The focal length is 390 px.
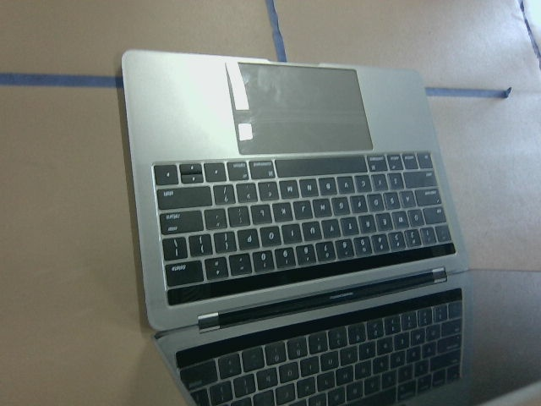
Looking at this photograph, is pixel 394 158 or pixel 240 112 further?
pixel 394 158

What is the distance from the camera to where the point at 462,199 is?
418 millimetres

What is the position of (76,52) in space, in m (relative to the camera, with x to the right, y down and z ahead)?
(-0.151, -0.119, 0.305)

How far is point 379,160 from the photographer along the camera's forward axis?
37.9 cm

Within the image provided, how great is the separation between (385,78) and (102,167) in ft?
0.951

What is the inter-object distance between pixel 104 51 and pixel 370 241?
27.4cm

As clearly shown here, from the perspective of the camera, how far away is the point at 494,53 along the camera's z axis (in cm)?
49.9

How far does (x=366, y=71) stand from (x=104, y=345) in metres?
0.340

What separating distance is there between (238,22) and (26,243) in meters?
0.259

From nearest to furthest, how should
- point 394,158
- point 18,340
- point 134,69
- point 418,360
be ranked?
1. point 18,340
2. point 134,69
3. point 418,360
4. point 394,158

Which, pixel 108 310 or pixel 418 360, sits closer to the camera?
pixel 108 310

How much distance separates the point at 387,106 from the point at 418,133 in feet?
0.139

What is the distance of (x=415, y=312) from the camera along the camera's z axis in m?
0.350

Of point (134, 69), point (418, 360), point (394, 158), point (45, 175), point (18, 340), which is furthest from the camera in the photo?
point (394, 158)

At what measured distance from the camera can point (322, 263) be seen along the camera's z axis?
0.330 m

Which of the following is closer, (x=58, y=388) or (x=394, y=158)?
(x=58, y=388)

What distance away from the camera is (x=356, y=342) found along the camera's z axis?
32.2 centimetres

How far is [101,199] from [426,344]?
292mm

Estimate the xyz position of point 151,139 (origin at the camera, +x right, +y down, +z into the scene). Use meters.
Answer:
(-0.091, -0.050, 0.301)

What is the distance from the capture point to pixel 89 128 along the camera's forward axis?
0.965 ft

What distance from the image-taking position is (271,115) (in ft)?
1.136

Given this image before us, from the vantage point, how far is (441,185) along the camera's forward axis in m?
0.401

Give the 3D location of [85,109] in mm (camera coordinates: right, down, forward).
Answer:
(-140, -72, 296)
